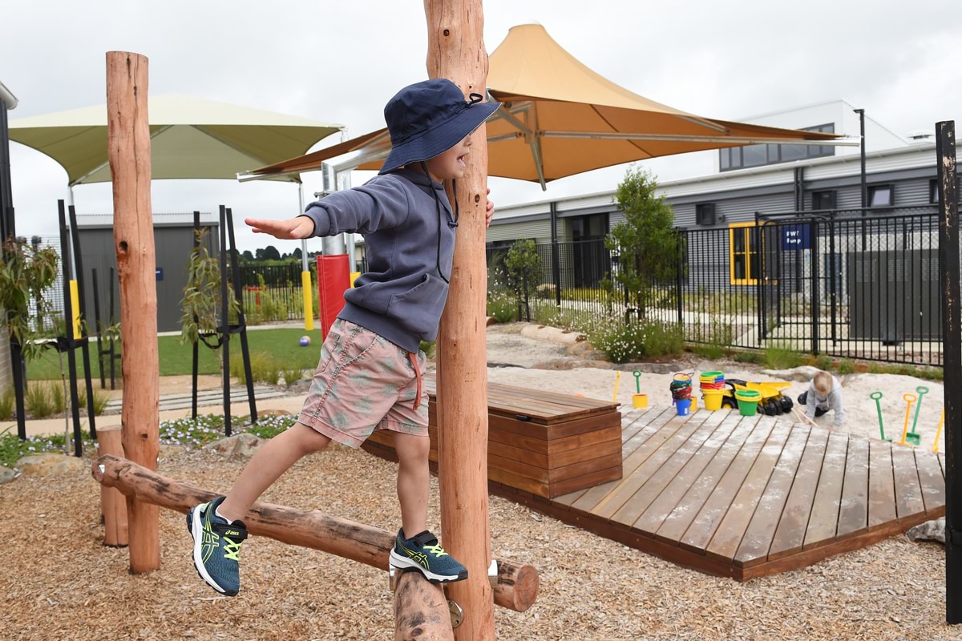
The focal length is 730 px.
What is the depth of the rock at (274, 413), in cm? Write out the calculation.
Edges: (259, 418), (294, 414)
True size ≈ 36.6 cm
Apparent size = √((294 − 259)² + (418 − 414)²) = 35 px
Distance from the camera = focal length × true size / apparent size = 730 × 36.6 / 35 = 763.4 cm
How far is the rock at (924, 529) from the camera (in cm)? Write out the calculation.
Edges: (906, 532), (945, 531)
True size ≈ 21.5 cm
Apparent size = √((945 − 906)² + (532 − 531)²) = 39 px
Distance from the camera = focal length × true size / apparent size = 730 × 21.5 / 39 = 402.4 cm
